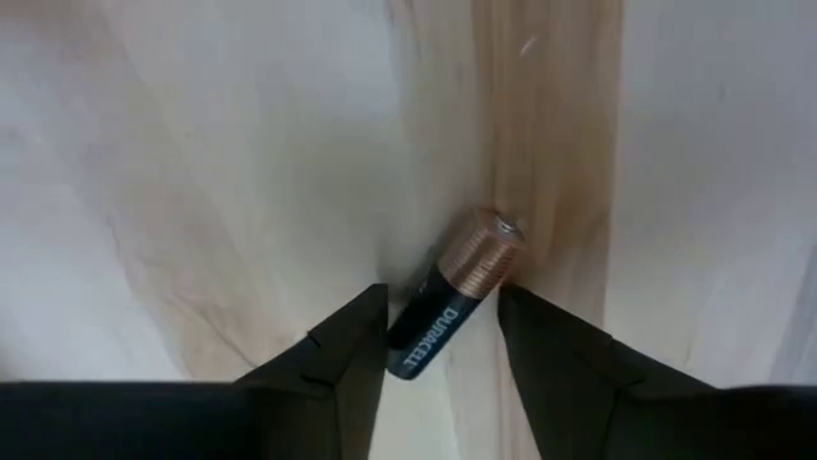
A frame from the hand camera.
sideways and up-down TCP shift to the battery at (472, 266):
Right 0.2 centimeters and up 2.0 centimeters.
